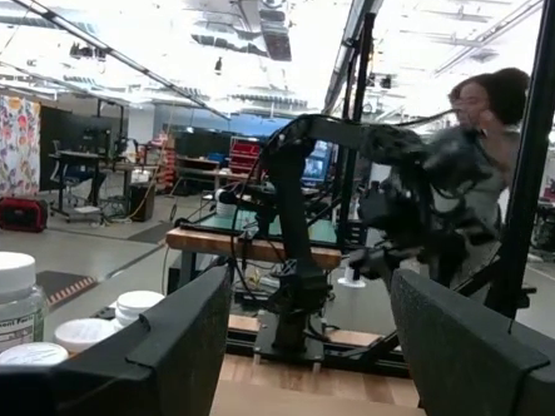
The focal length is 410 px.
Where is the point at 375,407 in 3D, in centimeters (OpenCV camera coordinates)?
(8.9, 18.1, 36.1)

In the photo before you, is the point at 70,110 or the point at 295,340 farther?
the point at 70,110

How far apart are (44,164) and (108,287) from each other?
2795mm

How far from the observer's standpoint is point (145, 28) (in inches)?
197.84

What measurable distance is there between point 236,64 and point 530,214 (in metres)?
5.025

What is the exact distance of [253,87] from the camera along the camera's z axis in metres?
5.287

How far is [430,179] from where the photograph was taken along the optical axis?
579 mm

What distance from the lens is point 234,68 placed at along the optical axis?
5245 mm

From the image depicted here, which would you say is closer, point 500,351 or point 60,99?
point 500,351

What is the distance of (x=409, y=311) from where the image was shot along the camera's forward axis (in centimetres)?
9.4

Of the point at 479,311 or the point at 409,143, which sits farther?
the point at 409,143

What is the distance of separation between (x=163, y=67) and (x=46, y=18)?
137.2 centimetres

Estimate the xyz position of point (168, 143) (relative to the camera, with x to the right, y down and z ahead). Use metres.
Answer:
(-1.460, -0.863, 5.472)

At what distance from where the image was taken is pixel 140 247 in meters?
4.357

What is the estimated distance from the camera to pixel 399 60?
16.255 ft

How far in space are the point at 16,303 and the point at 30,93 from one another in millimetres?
6011

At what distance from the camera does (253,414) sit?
33.2cm

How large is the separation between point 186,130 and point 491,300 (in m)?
5.225

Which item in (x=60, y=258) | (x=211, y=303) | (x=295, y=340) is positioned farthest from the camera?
(x=60, y=258)

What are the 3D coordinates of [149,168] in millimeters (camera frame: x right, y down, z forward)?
(-1733, -534, 5531)

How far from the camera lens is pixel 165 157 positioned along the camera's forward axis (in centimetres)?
551.3

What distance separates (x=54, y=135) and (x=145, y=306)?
18.418ft

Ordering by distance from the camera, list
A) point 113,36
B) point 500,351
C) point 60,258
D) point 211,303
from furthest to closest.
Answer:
point 113,36 → point 60,258 → point 211,303 → point 500,351
